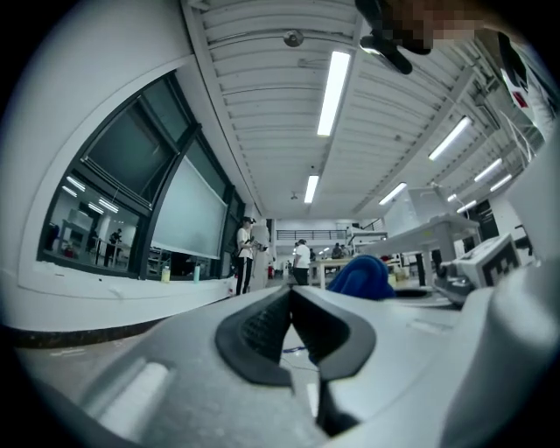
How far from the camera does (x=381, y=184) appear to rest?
10.175ft

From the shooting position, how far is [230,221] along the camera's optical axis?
2.96 metres

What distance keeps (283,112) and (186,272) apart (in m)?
2.76

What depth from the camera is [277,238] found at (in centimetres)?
524.9

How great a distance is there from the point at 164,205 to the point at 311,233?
4.80 meters

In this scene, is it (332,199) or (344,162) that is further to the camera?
(332,199)

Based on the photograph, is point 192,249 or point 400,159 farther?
point 400,159

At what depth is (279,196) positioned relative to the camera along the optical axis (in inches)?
157.09

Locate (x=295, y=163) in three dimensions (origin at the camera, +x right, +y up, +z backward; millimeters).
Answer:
(198, 1309, -2712)

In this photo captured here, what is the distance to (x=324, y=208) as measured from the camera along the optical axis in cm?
463.3

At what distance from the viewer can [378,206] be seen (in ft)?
13.10

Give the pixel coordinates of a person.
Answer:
(245, 255)

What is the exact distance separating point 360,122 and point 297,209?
131.03 inches

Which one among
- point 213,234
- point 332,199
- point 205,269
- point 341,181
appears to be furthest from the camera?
point 332,199

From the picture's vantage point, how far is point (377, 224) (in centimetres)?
464.0

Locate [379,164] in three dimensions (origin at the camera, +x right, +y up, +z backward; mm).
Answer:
(2169, 1365, -2555)

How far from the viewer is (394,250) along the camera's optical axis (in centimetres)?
59.1

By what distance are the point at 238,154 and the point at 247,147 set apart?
0.22 meters
